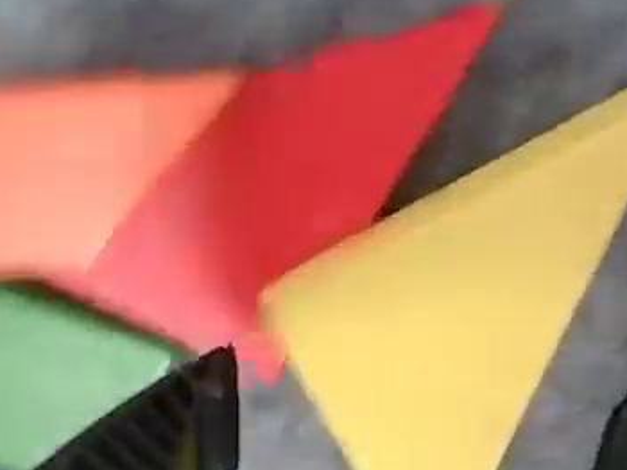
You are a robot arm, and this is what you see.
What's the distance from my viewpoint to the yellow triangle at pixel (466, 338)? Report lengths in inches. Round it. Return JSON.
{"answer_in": 5}
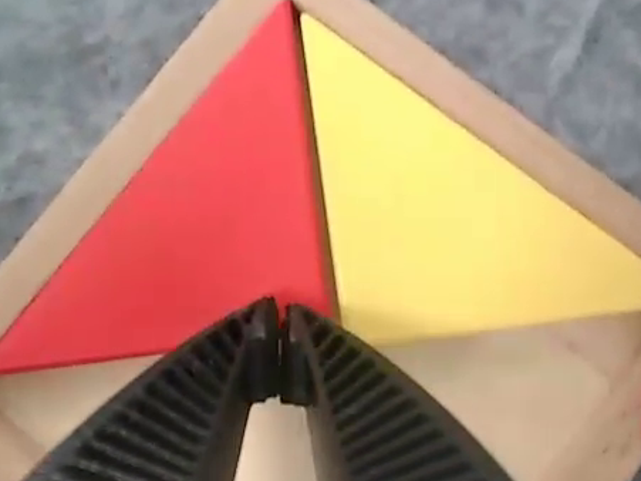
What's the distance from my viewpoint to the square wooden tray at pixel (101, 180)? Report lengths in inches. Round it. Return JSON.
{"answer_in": 5}
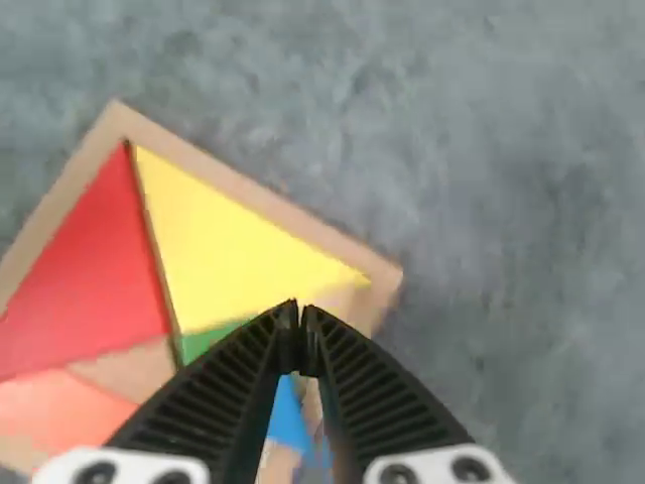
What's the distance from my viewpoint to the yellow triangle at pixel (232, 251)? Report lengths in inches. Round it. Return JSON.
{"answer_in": 6}
